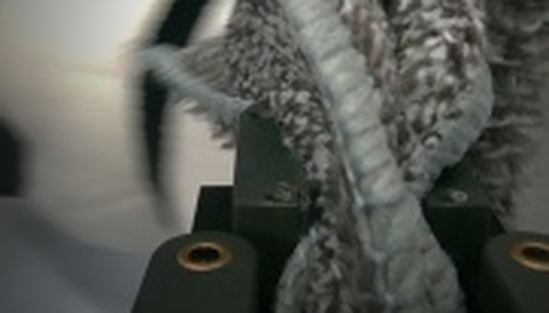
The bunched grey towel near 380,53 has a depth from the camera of eight centimetres.
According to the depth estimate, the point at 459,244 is eight centimetres from the camera.
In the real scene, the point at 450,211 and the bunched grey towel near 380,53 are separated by two centimetres, point to point.
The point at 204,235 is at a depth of eight centimetres.
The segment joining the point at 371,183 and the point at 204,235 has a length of two centimetres.
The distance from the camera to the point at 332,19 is eight centimetres.
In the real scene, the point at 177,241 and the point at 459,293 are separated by three centimetres, point to point.
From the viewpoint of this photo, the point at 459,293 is seven centimetres away.
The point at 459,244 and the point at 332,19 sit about three centimetres from each other.
